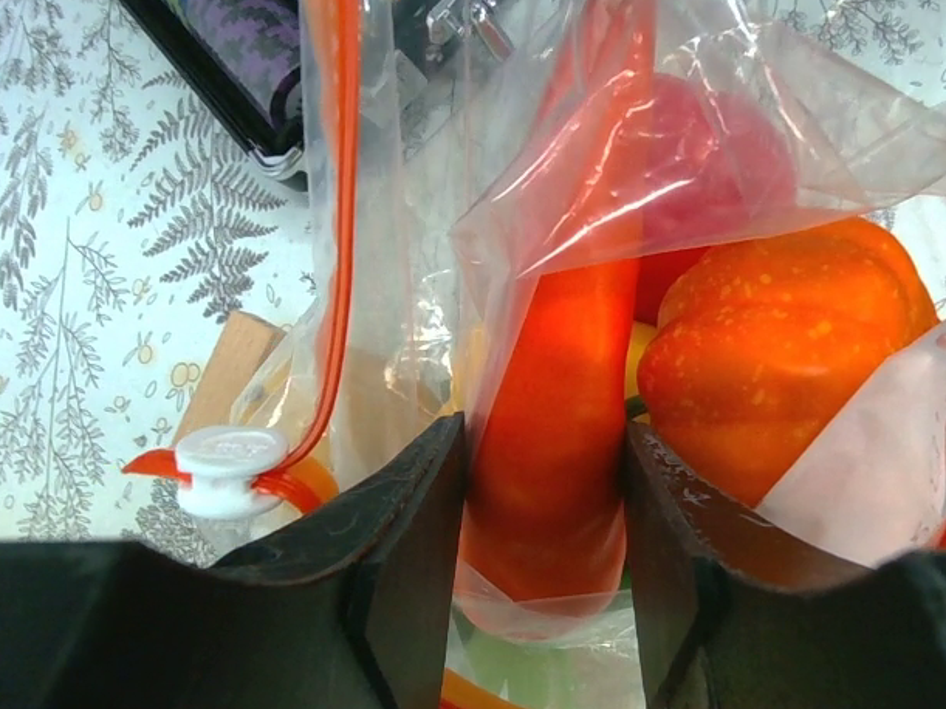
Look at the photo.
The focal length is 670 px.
### If the gripper swept sideways toward the wooden block seen at (x=251, y=336), which of its sides, right or left, would the gripper reach last, as seen from the camera?
A: left
B: right
A

### Which gripper side, right or left, should face the wooden block seen at (x=251, y=336) for a sideways push, as the camera sees it?
A: left
B: right
A

